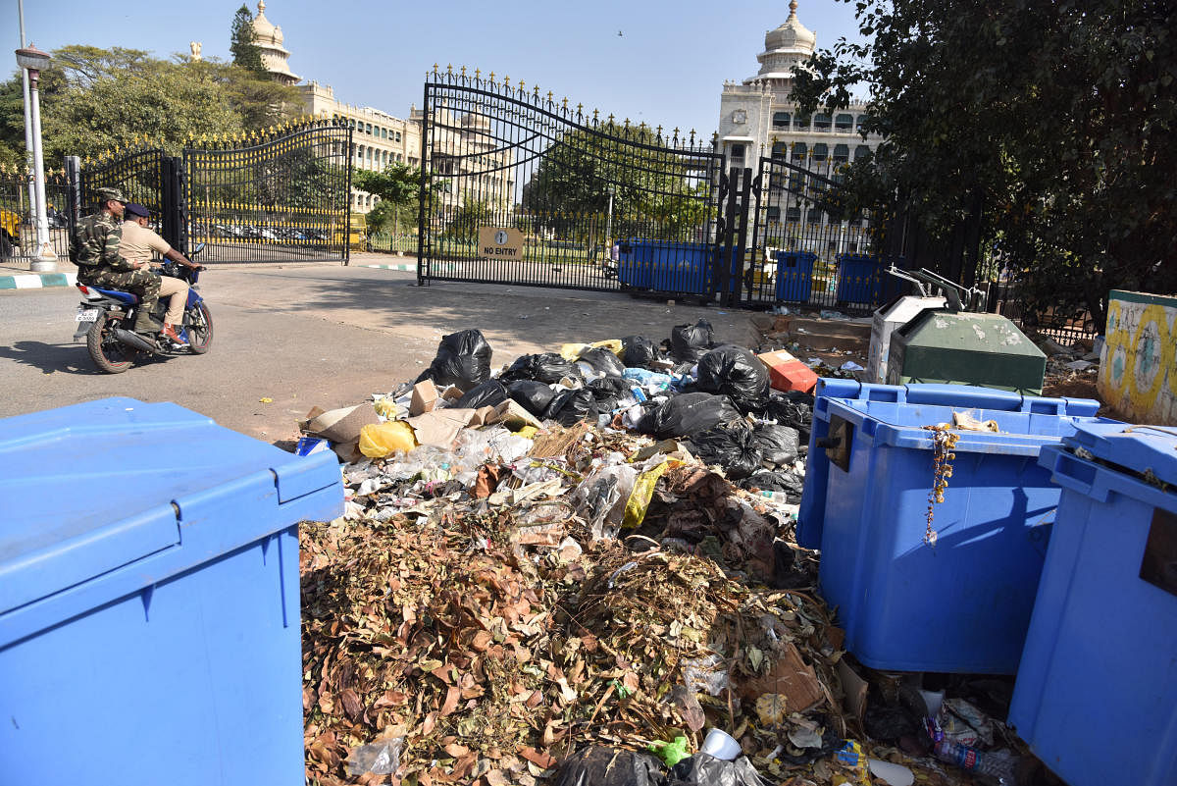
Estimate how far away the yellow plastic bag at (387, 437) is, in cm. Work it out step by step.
Endpoints: (358, 443), (414, 435)
Actual span: about 34.4 cm
Span in pixels = sqrt((414 - 358)^2 + (443 - 435)^2) = 57 px
Focal length: about 770 px
Depth = focal length * actual span / span in pixels = 770 * 34.4 / 57 = 464.7 cm
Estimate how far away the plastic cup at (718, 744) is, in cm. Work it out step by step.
Endpoints: (704, 738), (741, 753)
Actual span: about 12.6 cm
Span in pixels = sqrt((741 - 704)^2 + (753 - 738)^2) = 40 px
Depth = focal length * actual span / span in pixels = 770 * 12.6 / 40 = 242.6 cm
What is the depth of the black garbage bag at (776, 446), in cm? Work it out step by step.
Endpoints: (754, 440), (799, 440)
Actual span: about 30.2 cm
Span in pixels = 799 - 754 = 45 px
Depth = focal length * actual span / span in pixels = 770 * 30.2 / 45 = 516.8 cm
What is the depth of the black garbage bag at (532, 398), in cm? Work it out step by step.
Endpoints: (507, 385), (544, 411)
Actual span: about 33.9 cm
Span in pixels = sqrt((544 - 507)^2 + (411 - 385)^2) = 45 px
Depth = focal length * actual span / span in pixels = 770 * 33.9 / 45 = 580.1 cm
